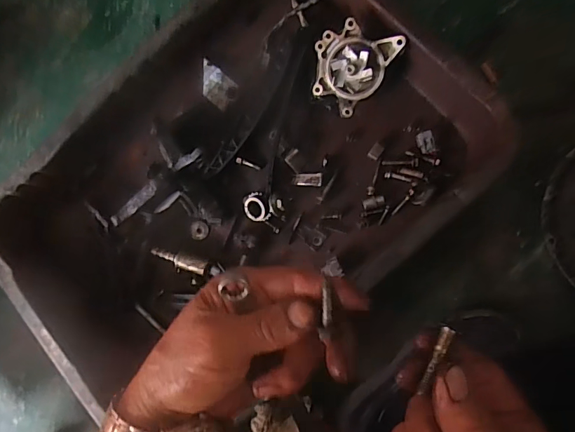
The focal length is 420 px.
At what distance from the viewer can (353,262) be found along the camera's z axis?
0.583 meters

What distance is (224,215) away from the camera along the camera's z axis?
0.628 meters

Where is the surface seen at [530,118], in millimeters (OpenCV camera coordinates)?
(332, -134, 578)

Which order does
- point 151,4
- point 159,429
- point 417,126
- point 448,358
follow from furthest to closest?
point 151,4 → point 417,126 → point 159,429 → point 448,358

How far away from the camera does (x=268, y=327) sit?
0.726 ft

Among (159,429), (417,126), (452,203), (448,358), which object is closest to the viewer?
(448,358)

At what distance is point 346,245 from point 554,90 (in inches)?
13.84

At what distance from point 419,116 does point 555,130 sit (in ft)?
0.575

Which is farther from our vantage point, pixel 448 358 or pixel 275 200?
pixel 275 200

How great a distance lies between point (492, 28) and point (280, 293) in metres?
0.581

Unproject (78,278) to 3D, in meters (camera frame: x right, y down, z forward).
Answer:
(-0.313, 0.093, 0.633)

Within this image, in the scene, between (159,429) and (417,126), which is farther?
(417,126)

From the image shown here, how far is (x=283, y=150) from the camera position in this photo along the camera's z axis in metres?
0.624

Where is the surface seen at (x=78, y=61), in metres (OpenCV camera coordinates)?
(-0.336, -0.249, 0.681)

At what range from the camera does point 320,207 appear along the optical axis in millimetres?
609

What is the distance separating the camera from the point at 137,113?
61.5 cm

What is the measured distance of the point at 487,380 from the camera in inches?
8.46

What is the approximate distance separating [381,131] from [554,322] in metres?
0.371

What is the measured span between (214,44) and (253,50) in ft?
0.192

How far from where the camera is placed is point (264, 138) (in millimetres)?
613

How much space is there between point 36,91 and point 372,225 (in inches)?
22.71

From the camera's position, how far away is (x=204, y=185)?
623 millimetres

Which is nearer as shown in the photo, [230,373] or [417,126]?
[230,373]
